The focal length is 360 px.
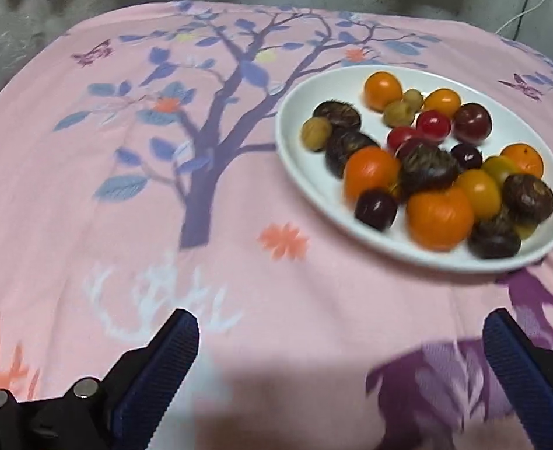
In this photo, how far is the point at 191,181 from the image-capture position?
0.274 meters

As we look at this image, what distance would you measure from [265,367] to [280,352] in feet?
0.040

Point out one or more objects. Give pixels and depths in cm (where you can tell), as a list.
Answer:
- pink tablecloth (112, 240): 23.4 cm
- white oval plate (304, 158)

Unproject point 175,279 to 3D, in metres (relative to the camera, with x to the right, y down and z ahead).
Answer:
(-0.064, 0.034, 0.217)

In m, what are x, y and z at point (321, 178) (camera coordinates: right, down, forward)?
(0.033, -0.034, 0.264)

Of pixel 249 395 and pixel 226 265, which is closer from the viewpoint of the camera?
pixel 249 395

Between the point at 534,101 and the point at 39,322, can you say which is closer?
the point at 39,322

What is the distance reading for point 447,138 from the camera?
12.20 inches

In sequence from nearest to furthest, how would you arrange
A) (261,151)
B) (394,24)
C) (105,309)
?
(105,309)
(261,151)
(394,24)

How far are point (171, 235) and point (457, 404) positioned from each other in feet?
0.683

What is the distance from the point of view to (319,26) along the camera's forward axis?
1.493ft

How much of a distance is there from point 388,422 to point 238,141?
0.798 feet

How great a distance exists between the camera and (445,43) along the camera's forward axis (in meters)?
0.466

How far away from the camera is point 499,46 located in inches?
19.08

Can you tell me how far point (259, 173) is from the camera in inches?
10.93

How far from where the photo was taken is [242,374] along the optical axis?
180mm

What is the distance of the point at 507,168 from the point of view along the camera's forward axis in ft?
0.764

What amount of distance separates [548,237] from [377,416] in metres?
0.175
